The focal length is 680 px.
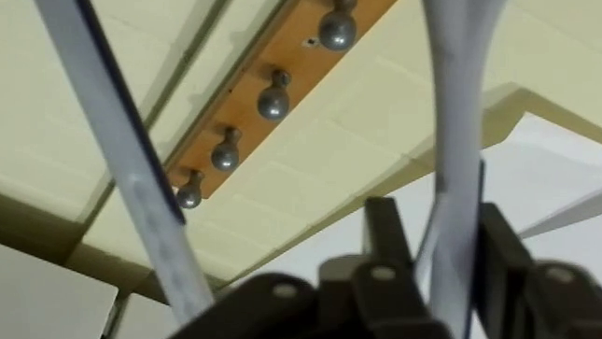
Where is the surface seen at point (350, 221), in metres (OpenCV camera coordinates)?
(0.043, 0.046, 0.600)

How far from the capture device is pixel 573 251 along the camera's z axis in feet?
1.825

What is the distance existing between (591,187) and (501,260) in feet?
1.228

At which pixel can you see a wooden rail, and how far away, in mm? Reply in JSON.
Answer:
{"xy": [299, 54], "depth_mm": 380}

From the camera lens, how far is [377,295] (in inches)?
4.69

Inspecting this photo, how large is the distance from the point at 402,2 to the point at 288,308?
0.267 metres

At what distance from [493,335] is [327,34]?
207mm

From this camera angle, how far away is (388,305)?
0.381 feet

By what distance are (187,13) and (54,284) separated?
16.10 inches

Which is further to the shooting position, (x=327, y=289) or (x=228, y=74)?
(x=228, y=74)

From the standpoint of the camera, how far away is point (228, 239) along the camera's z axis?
27.87 inches

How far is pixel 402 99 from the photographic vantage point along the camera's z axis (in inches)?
17.88

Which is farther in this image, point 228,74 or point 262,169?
point 262,169

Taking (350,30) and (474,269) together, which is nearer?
(474,269)

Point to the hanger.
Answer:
(460, 64)

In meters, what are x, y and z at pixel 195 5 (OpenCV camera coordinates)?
(-0.065, -0.101, 0.422)

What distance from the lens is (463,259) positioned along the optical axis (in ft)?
0.509

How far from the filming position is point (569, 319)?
4.27 inches

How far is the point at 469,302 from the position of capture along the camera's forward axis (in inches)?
6.12
